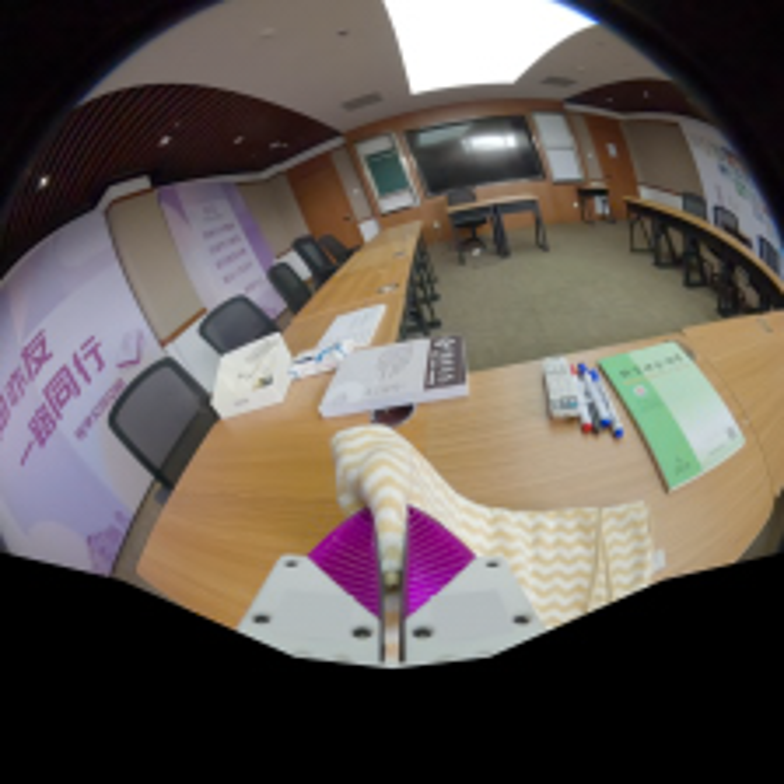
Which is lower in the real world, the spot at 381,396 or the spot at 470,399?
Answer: spot at 470,399
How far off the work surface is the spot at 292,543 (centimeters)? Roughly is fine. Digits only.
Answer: 0
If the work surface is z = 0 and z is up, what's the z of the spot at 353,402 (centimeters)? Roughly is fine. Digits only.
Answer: 2
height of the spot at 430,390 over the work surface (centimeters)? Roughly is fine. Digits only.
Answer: 2
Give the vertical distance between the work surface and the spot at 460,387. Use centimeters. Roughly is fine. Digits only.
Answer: 2
